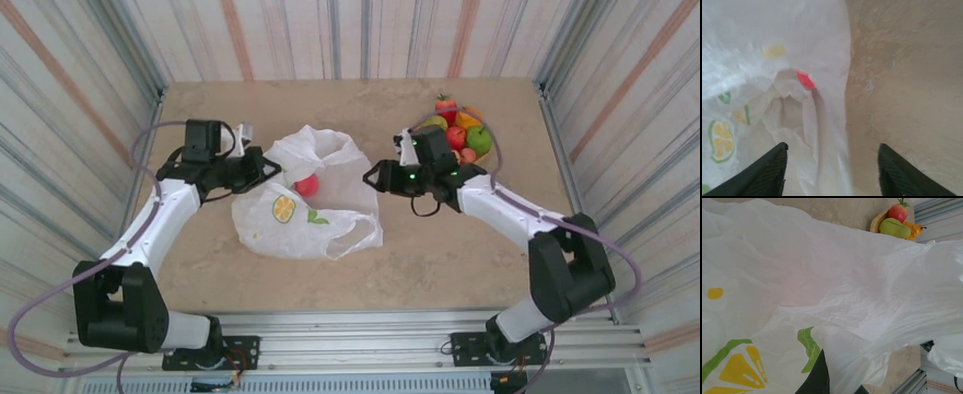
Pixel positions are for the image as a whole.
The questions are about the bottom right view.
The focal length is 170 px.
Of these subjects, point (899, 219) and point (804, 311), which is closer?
point (804, 311)

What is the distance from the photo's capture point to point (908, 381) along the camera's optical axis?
61.5 centimetres

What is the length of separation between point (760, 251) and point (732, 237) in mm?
38

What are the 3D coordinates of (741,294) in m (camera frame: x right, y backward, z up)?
(-0.117, -0.212, 0.002)

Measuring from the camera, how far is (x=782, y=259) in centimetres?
25.7

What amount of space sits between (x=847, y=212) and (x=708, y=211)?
0.287m

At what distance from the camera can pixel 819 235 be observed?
299mm

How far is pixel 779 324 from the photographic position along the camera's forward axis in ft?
0.775

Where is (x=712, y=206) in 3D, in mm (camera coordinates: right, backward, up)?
(-147, -199, 110)

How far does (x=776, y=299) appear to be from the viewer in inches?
9.58

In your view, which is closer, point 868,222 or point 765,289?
point 765,289

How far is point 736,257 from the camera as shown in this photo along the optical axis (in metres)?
0.213

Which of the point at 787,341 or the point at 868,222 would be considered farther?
the point at 868,222

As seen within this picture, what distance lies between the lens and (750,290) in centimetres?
22.0

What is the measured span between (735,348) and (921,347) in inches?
30.66

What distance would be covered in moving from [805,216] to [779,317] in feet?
0.606

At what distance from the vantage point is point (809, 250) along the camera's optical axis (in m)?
0.285

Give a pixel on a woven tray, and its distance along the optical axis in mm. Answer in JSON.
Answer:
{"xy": [878, 222], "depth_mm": 455}
